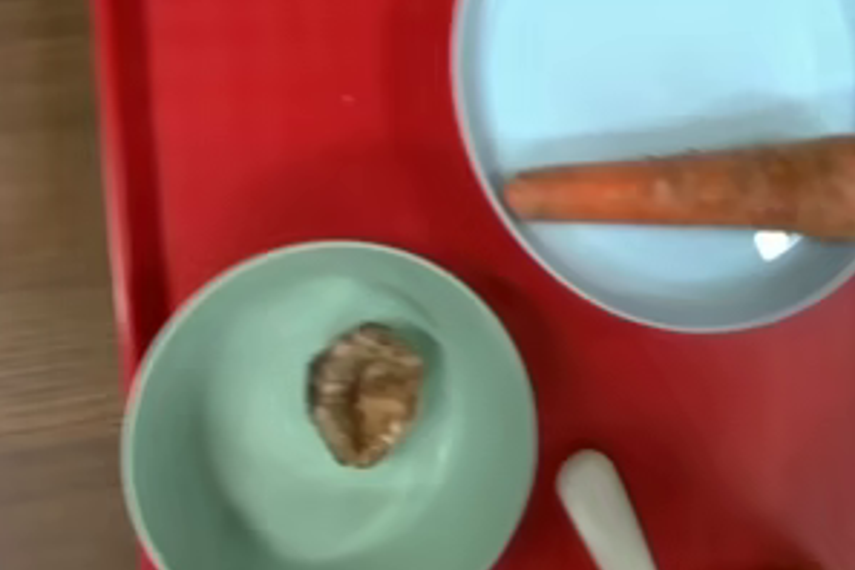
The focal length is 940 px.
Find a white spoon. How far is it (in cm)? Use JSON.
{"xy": [588, 482], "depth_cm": 32.6}
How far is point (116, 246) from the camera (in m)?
0.289
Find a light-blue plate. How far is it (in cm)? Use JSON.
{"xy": [692, 4], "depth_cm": 34.6}
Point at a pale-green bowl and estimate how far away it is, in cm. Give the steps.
Position in the image: (320, 551)
Edge pixels: (122, 446), (534, 446)
Apparent size = 534 - 122 = 412 px
Physical size ≈ 12.2 cm
Depth = focal length × physical size / apparent size = 940 × 12.2 / 412 = 27.8 cm
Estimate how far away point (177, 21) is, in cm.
30.7
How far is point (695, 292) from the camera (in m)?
0.336
